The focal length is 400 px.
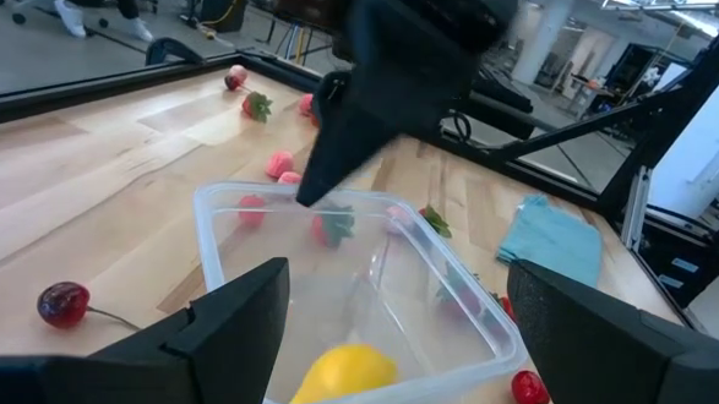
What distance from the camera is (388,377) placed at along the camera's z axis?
0.212 m

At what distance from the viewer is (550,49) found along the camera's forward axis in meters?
3.709

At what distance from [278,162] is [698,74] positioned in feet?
2.144

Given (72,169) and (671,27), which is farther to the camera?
(671,27)

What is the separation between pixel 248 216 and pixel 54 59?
104.82 inches

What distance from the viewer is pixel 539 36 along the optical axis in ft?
12.090

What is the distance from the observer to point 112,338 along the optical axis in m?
0.236

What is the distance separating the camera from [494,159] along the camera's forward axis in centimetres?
67.5

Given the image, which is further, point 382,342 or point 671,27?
point 671,27

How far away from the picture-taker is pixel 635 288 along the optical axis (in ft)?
1.624

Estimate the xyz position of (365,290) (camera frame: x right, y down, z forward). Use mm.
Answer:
(5, 76, 341)

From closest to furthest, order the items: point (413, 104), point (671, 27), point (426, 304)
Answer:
point (413, 104), point (426, 304), point (671, 27)

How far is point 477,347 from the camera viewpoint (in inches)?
9.83

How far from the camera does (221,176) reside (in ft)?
1.369

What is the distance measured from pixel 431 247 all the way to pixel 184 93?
444 millimetres

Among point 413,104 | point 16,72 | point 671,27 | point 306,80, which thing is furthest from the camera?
point 671,27

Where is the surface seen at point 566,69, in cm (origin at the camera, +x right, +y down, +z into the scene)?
(195.9, -125.9, 371.7)

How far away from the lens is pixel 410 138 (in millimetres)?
685

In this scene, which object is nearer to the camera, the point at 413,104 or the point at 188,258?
the point at 413,104

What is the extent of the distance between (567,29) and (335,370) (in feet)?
13.911

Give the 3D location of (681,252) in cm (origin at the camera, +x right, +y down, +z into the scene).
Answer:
(53.4, 8.4, 64.3)

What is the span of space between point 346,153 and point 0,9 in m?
3.522

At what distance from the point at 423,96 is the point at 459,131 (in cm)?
55.9
